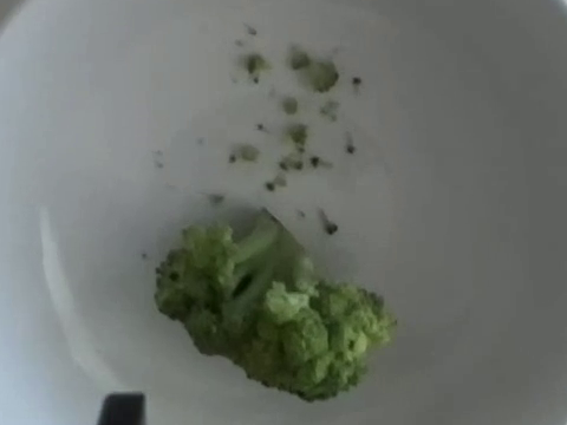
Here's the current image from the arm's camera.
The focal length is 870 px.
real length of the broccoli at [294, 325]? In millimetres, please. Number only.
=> 66
